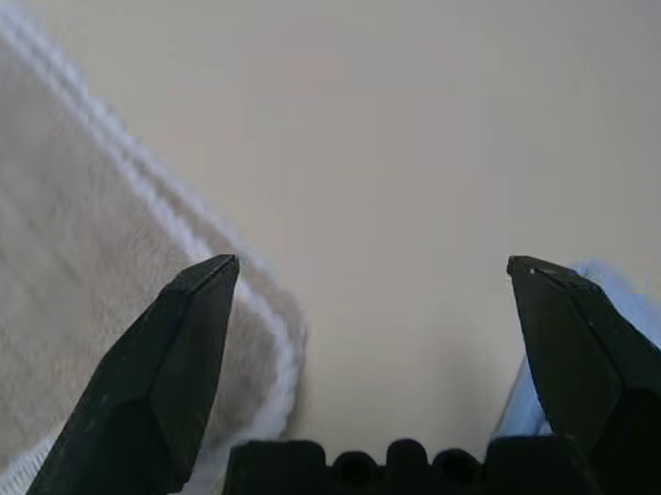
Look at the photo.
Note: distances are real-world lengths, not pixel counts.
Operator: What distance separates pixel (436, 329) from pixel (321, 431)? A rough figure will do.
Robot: 7cm
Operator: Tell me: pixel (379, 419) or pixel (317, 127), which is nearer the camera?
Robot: pixel (379, 419)
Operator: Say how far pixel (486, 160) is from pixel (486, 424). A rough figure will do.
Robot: 15cm
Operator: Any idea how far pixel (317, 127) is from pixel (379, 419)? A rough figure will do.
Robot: 14cm
